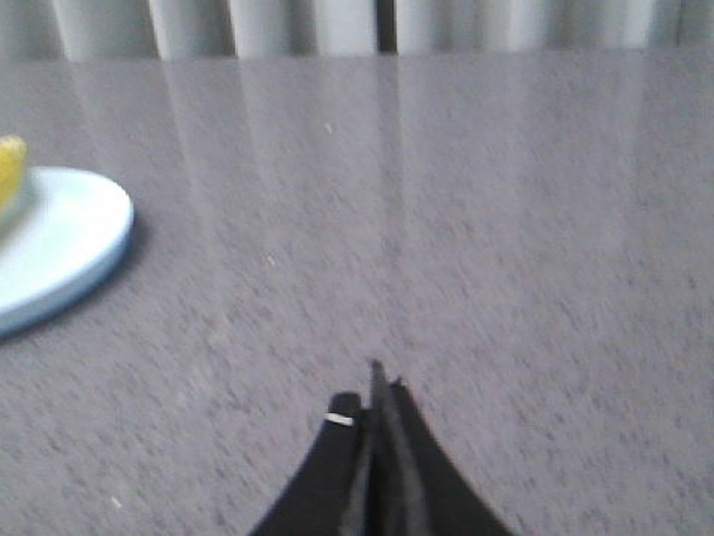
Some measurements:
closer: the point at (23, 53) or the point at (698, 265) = the point at (698, 265)
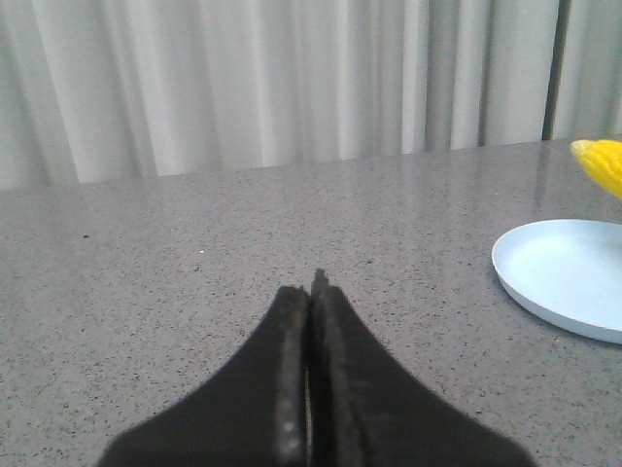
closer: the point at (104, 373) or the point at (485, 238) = the point at (104, 373)
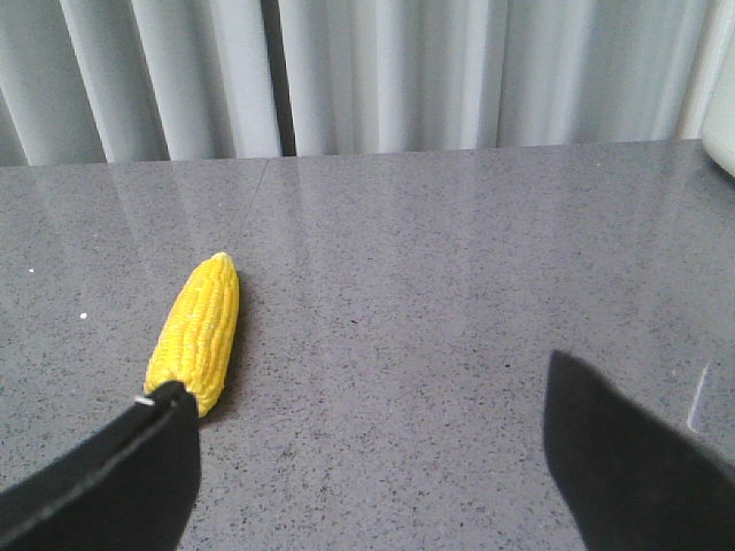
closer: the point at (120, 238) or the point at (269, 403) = the point at (269, 403)
